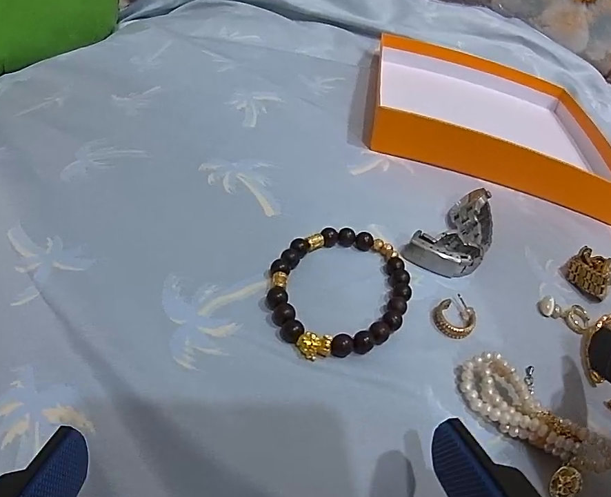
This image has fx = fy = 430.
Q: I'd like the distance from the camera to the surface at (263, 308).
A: 16.0 cm.
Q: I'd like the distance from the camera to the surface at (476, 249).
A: 19.1 cm.
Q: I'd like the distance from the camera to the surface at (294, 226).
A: 19.8 cm.
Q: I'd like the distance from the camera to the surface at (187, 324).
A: 14.9 cm.
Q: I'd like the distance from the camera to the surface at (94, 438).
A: 11.1 cm.
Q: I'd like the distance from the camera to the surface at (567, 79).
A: 41.2 cm.
